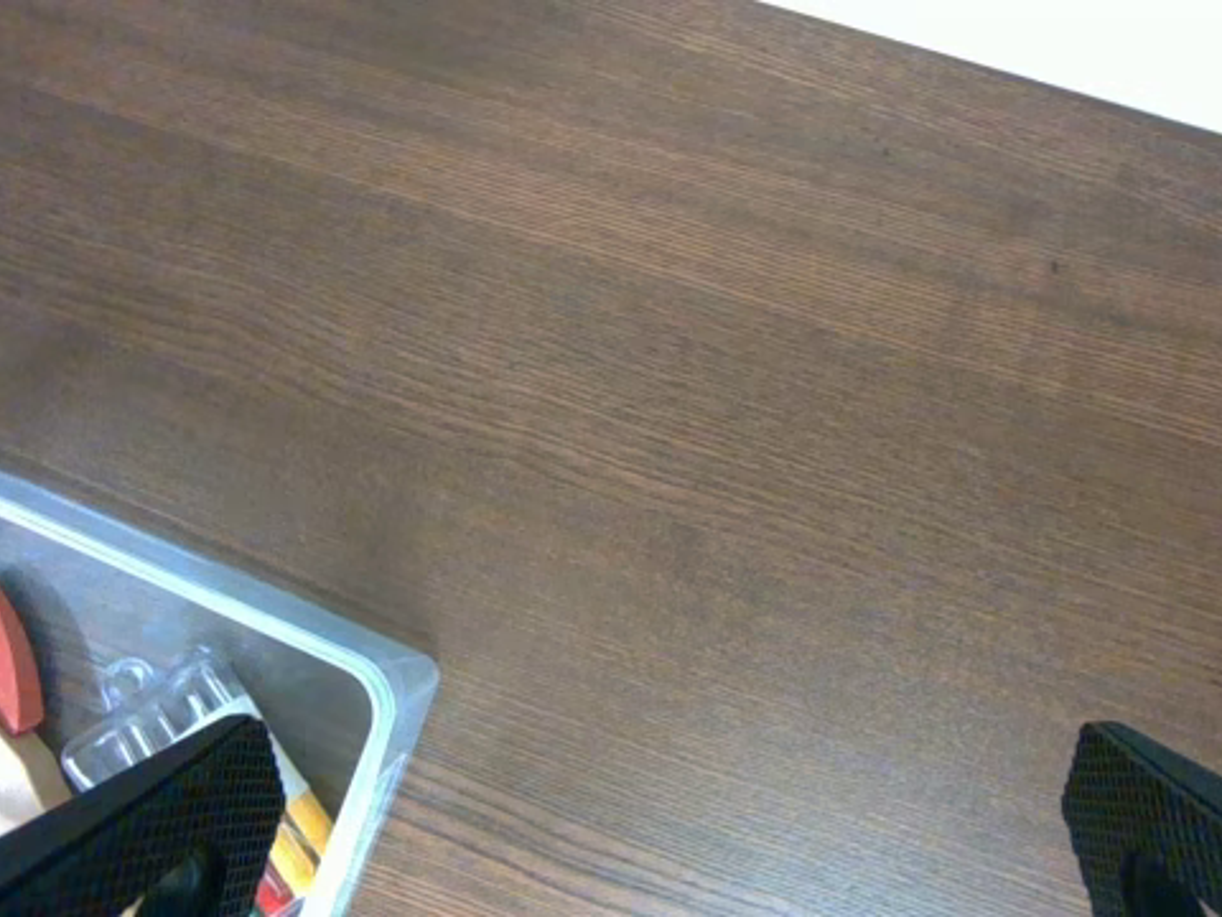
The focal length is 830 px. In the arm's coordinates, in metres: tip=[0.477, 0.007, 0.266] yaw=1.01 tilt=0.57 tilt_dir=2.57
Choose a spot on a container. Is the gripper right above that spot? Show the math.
Container: at (115, 594)
Going straight down, the gripper lands at: (662, 624)
Error right in the picture ≈ -0.249 m
Error up in the picture ≈ 0.010 m
Picture right, in the arm's axes = (cos(yaw), sin(yaw)) = (cos(1.01), sin(1.01)) = (0.532, 0.847)
Picture up, in the arm's axes = (-sin(yaw), cos(yaw)) = (-0.847, 0.532)
Move = error right * picture right + error up * picture up = -0.249 * (0.532, 0.847) + 0.010 * (-0.847, 0.532) = (-0.141, -0.206) m
New position = tip + move = (0.477, 0.007) + (-0.141, -0.206) = (0.336, -0.199) m
Length of the move = sqrt((-0.141)^2 + (-0.206)^2) = 0.250 m
Lined up (within 0.02 m)? 0.250 >= 0.02, so no
